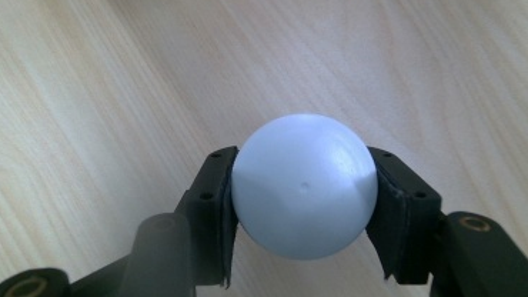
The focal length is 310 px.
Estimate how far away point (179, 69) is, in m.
0.141
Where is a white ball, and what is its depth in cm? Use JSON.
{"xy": [303, 174], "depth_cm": 8.2}
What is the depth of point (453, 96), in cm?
13.9
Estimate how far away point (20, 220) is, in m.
0.141
